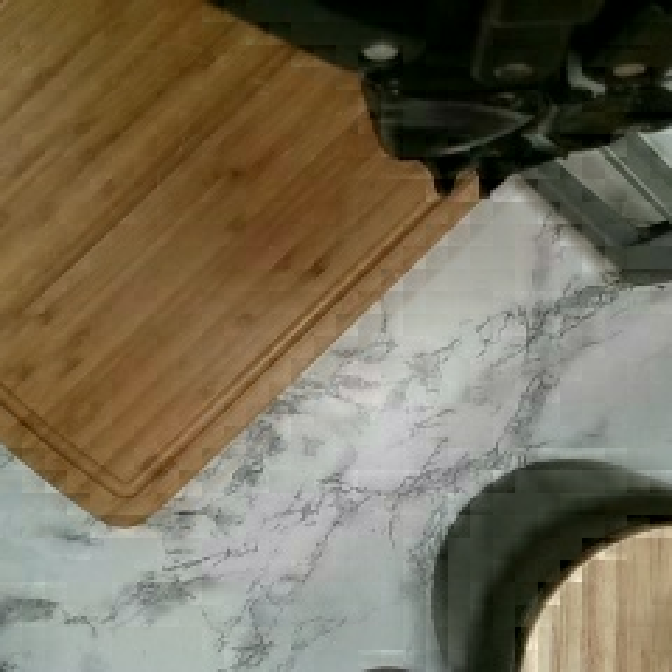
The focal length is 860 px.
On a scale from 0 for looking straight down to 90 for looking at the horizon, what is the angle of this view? Approx. 2 deg.
